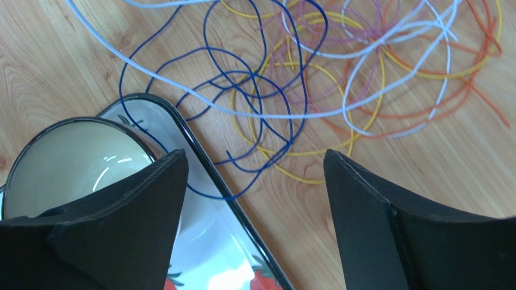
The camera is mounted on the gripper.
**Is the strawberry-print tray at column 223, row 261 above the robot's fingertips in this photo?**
No.

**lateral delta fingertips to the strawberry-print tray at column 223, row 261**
26 mm to the left.

